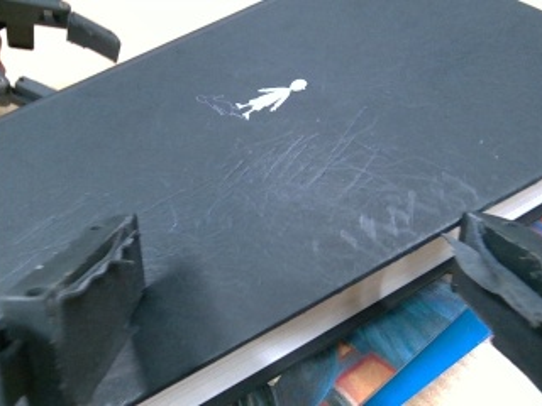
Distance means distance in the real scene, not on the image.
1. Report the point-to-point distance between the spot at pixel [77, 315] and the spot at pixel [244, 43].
About 14.9 cm, straight-line.
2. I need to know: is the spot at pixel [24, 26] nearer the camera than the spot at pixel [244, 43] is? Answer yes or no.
No
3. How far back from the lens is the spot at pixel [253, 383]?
Looks like 11.8 cm.
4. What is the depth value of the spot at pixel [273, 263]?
Somewhere near 10.7 cm.
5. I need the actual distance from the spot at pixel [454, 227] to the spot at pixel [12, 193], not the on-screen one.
~14.9 cm
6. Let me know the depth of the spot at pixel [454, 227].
Looks like 10.5 cm.
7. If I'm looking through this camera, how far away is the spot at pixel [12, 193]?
Somewhere near 13.2 cm.
